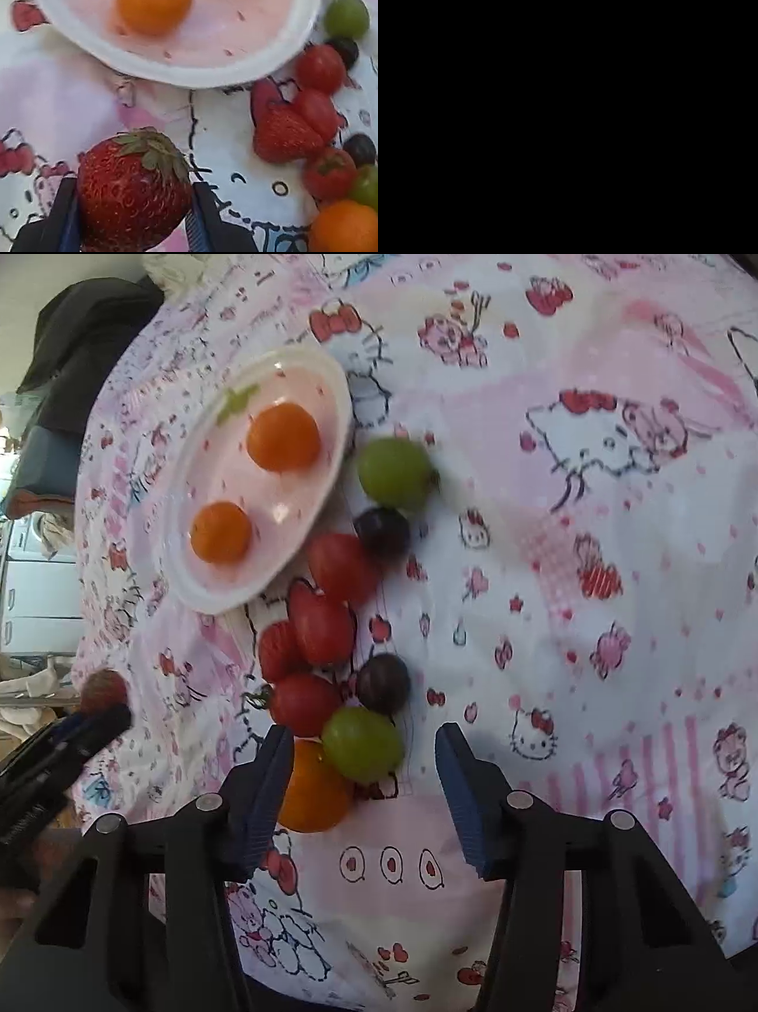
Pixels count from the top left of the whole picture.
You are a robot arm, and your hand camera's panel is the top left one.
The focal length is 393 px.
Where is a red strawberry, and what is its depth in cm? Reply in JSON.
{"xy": [131, 204], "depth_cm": 10.1}
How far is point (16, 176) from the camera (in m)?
0.18
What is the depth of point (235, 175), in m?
0.20
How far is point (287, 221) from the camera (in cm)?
19.0
